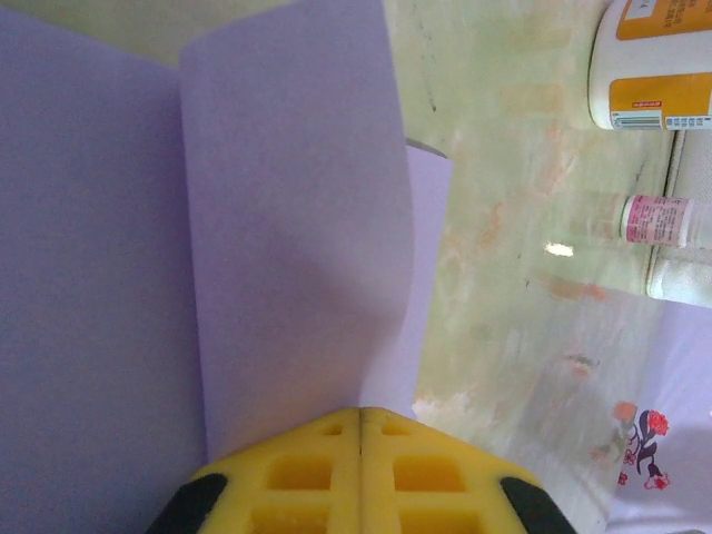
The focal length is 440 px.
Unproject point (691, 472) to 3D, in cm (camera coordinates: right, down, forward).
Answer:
(43.8, 26.9, 56.6)

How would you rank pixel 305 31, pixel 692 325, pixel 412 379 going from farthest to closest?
pixel 692 325 > pixel 412 379 > pixel 305 31

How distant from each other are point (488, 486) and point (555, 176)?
0.135 meters

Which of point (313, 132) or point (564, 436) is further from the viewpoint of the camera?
point (564, 436)

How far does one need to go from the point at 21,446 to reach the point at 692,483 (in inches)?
29.43

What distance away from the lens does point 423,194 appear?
0.327 ft

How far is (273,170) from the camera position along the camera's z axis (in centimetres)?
6.1

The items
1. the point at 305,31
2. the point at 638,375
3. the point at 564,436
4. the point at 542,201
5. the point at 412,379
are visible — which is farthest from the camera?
the point at 638,375

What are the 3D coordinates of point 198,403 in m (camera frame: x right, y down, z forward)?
(-0.024, 0.021, 0.067)

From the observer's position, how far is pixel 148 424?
0.061m

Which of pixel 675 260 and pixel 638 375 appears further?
pixel 638 375

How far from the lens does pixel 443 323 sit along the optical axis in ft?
0.395

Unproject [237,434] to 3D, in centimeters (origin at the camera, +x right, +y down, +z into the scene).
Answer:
(-1.9, 2.7, 7.1)

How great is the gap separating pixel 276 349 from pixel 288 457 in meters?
0.018

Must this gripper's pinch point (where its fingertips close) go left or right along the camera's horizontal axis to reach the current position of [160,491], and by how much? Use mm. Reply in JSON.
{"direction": "left", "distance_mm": 30}

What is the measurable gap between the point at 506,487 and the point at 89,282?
0.061 metres

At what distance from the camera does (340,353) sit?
79mm

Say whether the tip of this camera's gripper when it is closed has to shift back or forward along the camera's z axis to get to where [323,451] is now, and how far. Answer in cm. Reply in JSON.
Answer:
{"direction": "back", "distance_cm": 2.4}

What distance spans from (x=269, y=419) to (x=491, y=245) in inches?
3.47

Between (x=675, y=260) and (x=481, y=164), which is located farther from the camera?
(x=675, y=260)

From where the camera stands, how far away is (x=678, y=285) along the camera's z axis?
381 mm

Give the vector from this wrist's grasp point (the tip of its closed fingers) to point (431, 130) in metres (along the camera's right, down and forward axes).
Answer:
(0.016, -0.060, 0.003)

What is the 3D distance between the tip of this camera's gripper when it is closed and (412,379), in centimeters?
2.2

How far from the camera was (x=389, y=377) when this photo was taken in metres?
0.098

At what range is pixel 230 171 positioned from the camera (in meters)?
0.058

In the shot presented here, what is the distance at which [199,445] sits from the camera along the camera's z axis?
0.225 ft

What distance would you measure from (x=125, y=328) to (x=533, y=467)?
0.755ft
